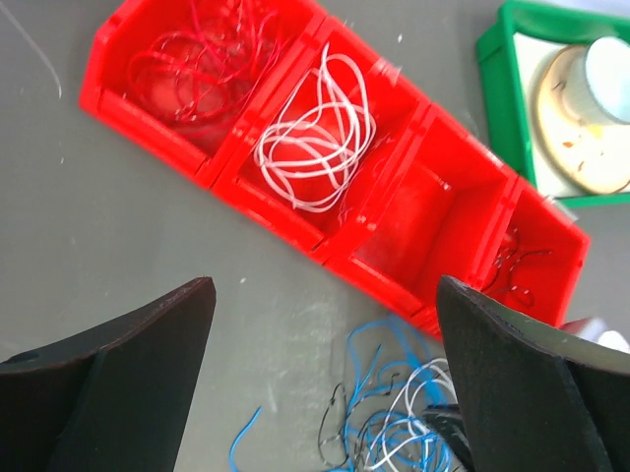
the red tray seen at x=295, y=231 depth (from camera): 34 cm
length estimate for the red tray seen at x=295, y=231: 18 cm
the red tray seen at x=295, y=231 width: 12 cm
